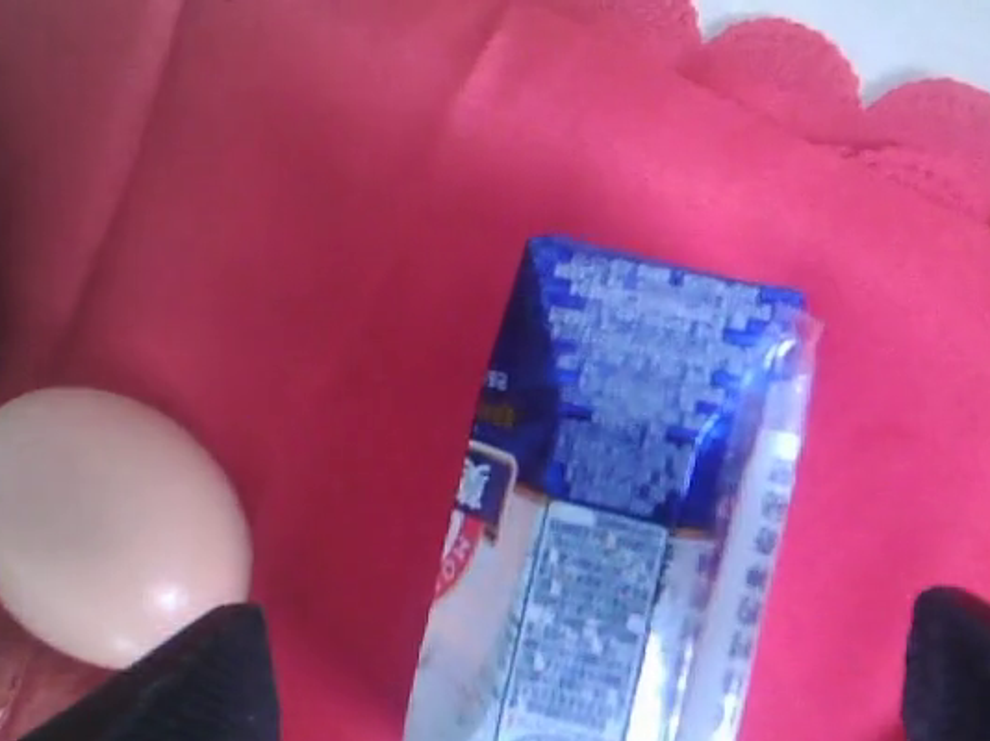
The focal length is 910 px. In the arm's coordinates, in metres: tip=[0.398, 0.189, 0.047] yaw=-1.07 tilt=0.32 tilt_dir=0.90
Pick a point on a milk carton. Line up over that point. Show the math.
Milk carton: pixel (618, 558)
Where the gripper would land: (596, 637)
Gap right in the picture: about 0.003 m
Gap up in the picture: about 0.011 m
Picture right, in the arm's axes = (cos(yaw), sin(yaw)) = (cos(-1.07), sin(-1.07)) = (0.480, -0.877)
Picture up, in the arm's axes = (-sin(yaw), cos(yaw)) = (0.877, 0.480)
Move = gap right * picture right + gap up * picture up = 0.003 * (0.480, -0.877) + 0.011 * (0.877, 0.480) = (0.011, 0.003) m
Goal = tip + move = (0.398, 0.189) + (0.011, 0.003) = (0.409, 0.192) m
Distance to move = sqrt(0.011^2 + 0.003^2) = 0.011 m
Lined up before the move (within 0.02 m)? 0.011 < 0.02, so yes
